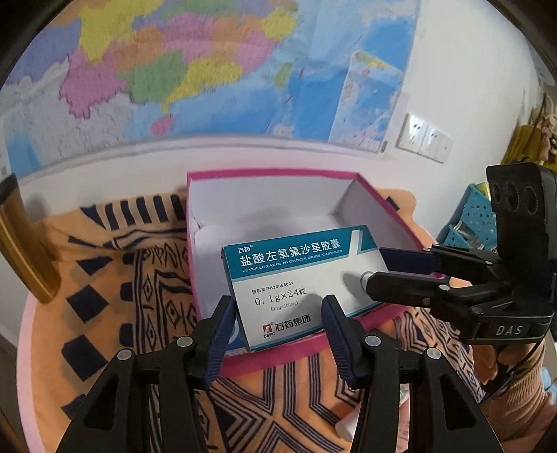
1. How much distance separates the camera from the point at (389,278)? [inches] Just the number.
4.8
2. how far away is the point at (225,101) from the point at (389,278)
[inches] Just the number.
11.1
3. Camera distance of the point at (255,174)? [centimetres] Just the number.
28.9
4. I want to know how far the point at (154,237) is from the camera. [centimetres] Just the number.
26.8
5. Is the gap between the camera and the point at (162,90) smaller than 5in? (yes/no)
No
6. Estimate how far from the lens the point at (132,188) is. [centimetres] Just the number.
27.1
